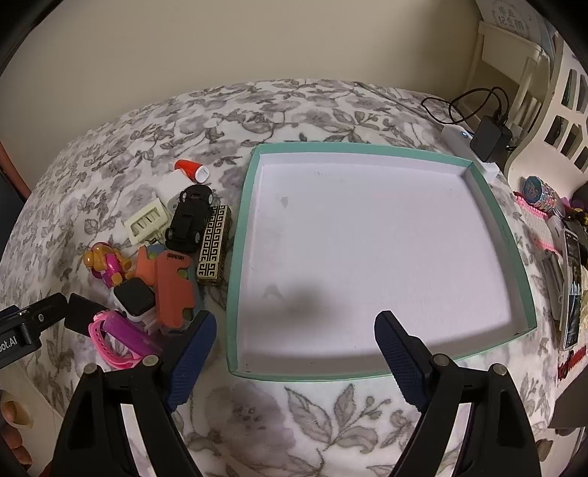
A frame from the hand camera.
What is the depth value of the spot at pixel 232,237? About 21.9 centimetres
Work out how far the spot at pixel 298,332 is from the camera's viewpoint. About 16.7 centimetres
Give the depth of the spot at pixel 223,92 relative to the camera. About 42.1 centimetres
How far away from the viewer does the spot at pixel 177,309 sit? About 15.1 centimetres
